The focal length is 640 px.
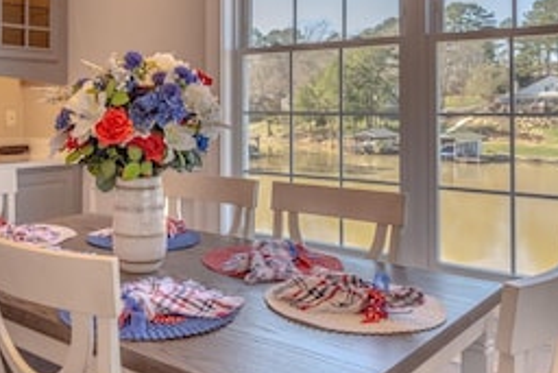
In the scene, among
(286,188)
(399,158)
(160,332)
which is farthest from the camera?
(399,158)

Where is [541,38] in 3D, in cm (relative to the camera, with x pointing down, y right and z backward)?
(-53, 89, -241)

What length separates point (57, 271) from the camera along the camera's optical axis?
1.04 meters

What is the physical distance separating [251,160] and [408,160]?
2.49 ft

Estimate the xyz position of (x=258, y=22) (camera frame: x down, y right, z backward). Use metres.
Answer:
(-0.77, -0.11, -2.98)

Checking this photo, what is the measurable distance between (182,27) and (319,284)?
196 cm

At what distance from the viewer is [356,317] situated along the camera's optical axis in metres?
1.43

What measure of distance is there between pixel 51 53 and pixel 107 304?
286cm

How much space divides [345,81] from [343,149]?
29cm

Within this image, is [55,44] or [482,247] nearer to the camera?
[482,247]

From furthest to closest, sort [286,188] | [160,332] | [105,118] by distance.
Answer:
[286,188] → [105,118] → [160,332]

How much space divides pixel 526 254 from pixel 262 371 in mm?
1626

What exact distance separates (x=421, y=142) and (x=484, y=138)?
22 cm

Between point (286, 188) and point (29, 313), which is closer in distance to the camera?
point (29, 313)

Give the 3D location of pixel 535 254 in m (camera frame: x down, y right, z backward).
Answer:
(0.21, 0.86, -2.52)

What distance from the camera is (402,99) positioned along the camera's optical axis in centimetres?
265

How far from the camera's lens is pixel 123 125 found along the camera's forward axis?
1527 millimetres

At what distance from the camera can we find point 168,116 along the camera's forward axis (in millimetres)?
1553

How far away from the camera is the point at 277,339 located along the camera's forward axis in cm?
131

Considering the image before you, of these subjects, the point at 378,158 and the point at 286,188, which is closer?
the point at 286,188

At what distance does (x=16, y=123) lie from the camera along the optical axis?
12.5ft

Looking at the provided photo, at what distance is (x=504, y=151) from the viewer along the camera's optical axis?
251 cm

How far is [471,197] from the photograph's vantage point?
259 cm
